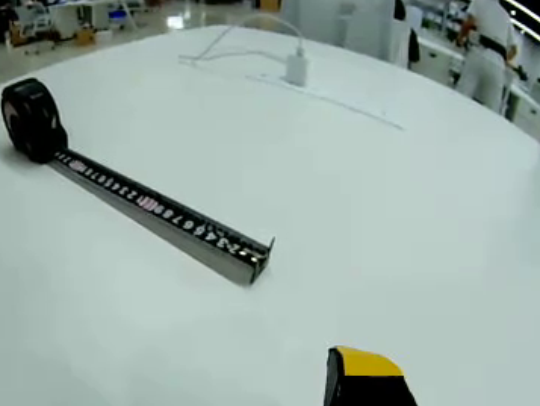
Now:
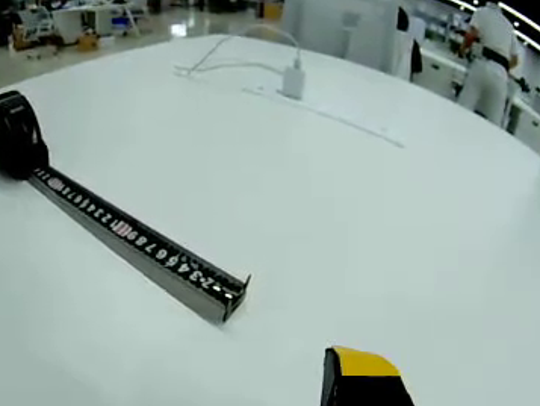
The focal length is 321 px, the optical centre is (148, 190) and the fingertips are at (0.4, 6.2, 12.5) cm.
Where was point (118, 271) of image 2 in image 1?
[145, 244]
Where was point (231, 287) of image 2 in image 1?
[257, 251]
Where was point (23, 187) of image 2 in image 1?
[44, 170]
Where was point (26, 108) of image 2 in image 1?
[45, 94]
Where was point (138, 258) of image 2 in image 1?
[166, 229]
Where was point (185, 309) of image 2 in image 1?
[212, 275]
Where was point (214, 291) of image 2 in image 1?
[240, 256]
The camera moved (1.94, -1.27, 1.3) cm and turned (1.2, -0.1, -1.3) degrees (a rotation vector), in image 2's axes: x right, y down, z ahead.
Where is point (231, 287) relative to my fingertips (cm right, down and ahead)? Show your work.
Match in image 1: (257, 251)
Lens distortion: small
With the camera's turn undone = (257, 251) rotated by (-1.2, 0.1, 1.3) degrees = (257, 261)
Parallax in x = 257 - 231 = 26 px
Pixels from centre = 257 - 148 = 109 px
Depth = (focal length * move right - pixels from centre * move ahead) / parallax = (321 * 1.94 - 109 * 1.3) / 26 = (622.74 - 141.7) / 26 = 481.04 / 26 = 18.5 cm
Right of the camera ~ 5.1 cm
Down from the camera ~ 5.9 cm
Offset = (right, down, depth) - fingertips = (5.1, 5.9, 18.5) - (0.4, 6.2, 12.5) = (4.7, -0.3, 6.0) cm
Between the fingers? no
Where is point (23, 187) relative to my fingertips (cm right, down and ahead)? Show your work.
Match in image 1: (44, 170)
Lens distortion: too large to triangulate
Depth ~ 29.4 cm
Right of the camera ~ -12.1 cm
Down from the camera ~ -0.3 cm
Offset = (right, down, depth) - fingertips = (-12.1, -0.3, 29.4) - (0.4, 6.2, 12.5) = (-12.5, -6.5, 16.9) cm
Between the fingers? no
